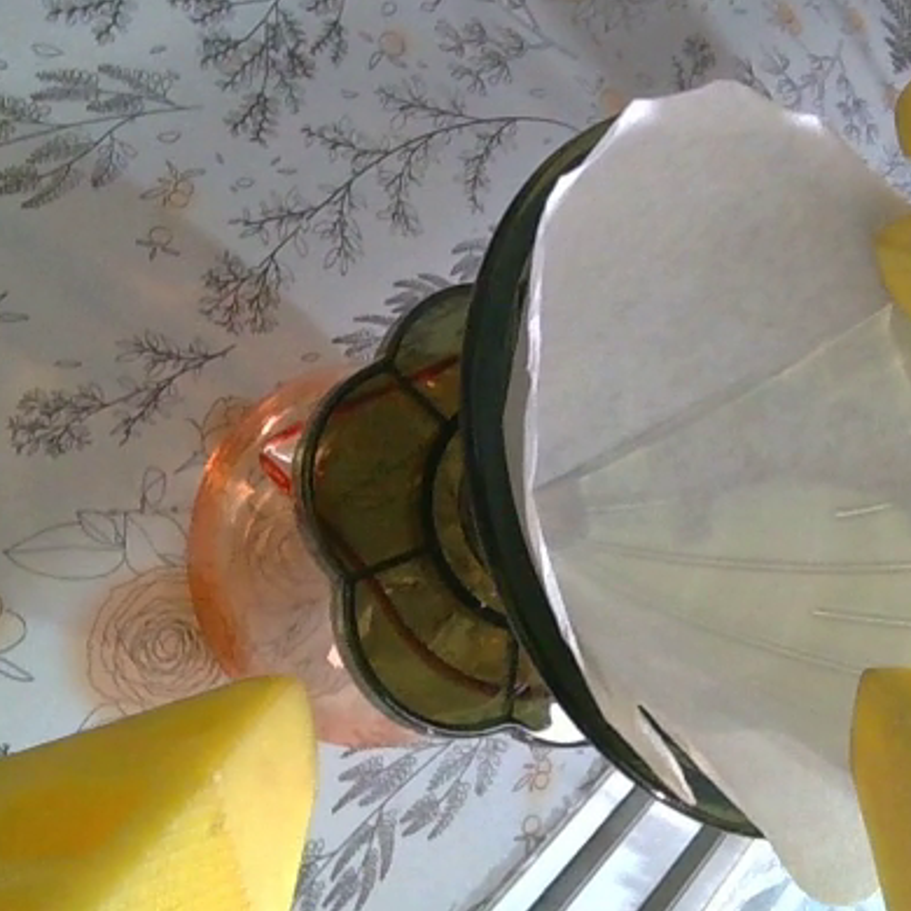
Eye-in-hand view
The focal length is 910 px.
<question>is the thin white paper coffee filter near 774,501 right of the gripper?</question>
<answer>Yep</answer>
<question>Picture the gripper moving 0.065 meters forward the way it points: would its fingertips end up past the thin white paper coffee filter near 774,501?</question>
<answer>Yep</answer>
